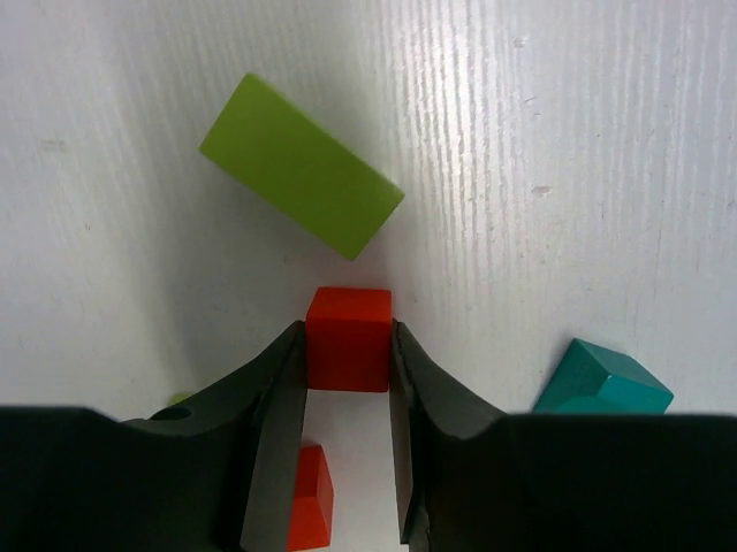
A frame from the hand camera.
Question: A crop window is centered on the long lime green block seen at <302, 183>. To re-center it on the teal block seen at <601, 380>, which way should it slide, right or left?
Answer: right

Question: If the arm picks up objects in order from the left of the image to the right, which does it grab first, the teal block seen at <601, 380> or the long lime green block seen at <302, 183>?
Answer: the long lime green block

